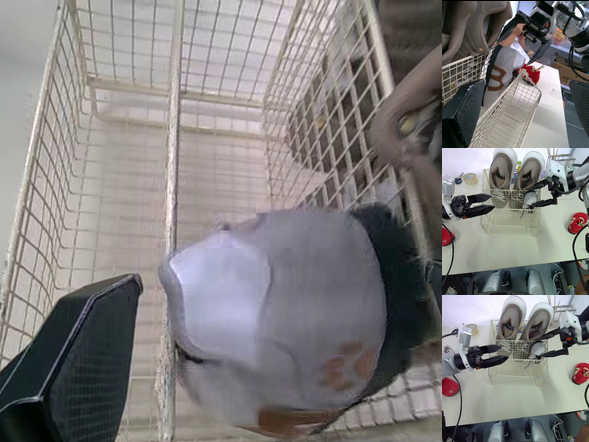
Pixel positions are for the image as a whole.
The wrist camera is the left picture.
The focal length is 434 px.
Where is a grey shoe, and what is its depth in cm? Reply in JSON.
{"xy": [278, 321], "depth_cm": 9.6}
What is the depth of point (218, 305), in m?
0.10
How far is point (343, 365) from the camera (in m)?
0.10
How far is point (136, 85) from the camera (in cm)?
32.6
